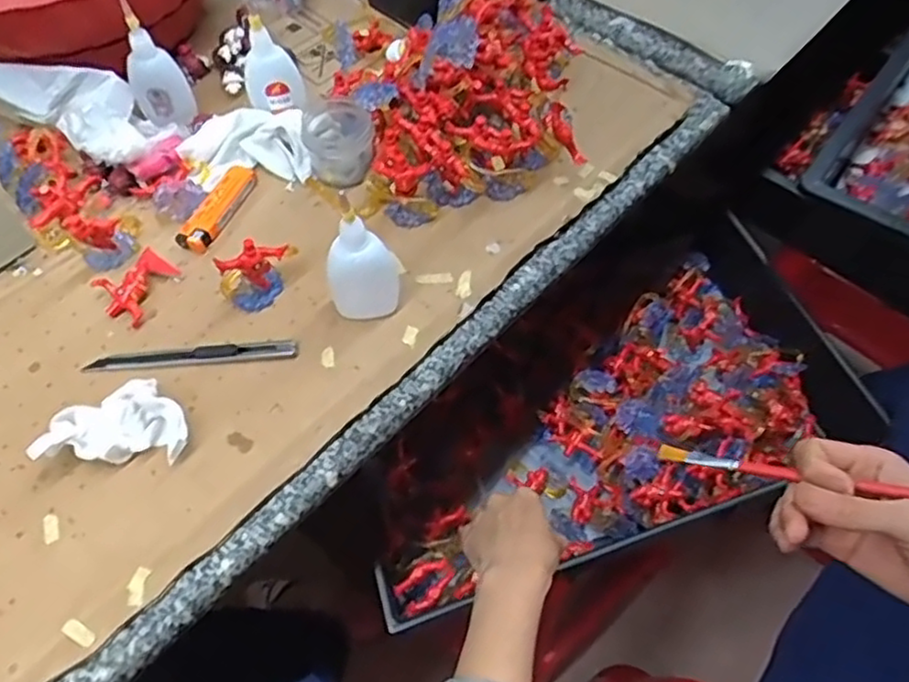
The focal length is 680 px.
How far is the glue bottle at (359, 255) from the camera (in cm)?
42.6
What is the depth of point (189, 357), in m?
0.440
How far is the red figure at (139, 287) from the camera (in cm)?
47.5
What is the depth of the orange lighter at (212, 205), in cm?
51.1
